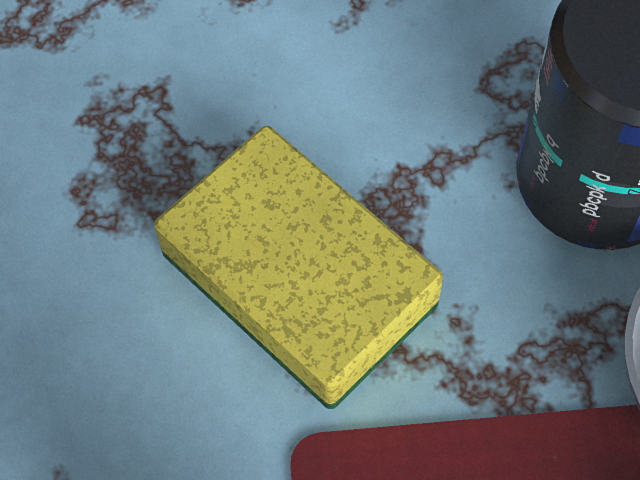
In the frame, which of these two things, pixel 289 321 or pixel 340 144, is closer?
pixel 289 321

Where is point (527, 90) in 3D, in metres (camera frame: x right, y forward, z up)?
(0.096, 0.590, 0.069)

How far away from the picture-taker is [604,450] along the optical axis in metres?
0.514

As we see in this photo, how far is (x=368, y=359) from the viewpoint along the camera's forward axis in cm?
51.2

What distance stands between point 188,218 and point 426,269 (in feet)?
0.329

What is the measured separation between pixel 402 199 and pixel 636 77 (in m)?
0.136

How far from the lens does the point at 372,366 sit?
0.527 metres

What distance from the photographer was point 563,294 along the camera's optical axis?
0.546m

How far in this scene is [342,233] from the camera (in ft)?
1.723

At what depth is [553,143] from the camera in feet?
1.649

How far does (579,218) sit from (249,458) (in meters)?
0.168

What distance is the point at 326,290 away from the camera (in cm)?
51.4

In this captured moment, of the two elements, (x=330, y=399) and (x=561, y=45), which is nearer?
(x=561, y=45)

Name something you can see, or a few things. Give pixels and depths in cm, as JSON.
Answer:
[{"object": "sponge", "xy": [299, 265], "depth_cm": 51.9}]

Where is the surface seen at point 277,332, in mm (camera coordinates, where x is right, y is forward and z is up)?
(-17, 507, -37)

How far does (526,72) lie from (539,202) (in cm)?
7.9

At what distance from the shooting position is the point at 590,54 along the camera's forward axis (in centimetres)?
46.7

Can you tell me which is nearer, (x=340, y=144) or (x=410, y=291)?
(x=410, y=291)
